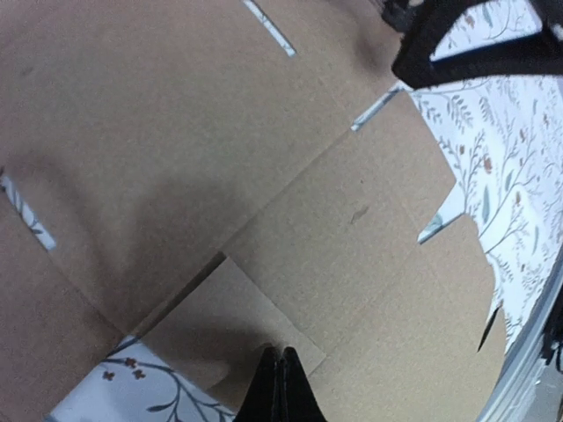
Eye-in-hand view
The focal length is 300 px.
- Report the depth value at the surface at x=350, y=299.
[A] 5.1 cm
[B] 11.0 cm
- B
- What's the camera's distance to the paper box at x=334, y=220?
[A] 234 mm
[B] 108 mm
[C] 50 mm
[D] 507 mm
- B
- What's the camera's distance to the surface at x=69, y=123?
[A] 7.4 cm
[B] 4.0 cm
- A
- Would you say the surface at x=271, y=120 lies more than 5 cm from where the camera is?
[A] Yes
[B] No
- A
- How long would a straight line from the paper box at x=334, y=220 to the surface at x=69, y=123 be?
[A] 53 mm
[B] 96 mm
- B
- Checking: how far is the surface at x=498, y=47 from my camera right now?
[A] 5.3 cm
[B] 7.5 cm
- B
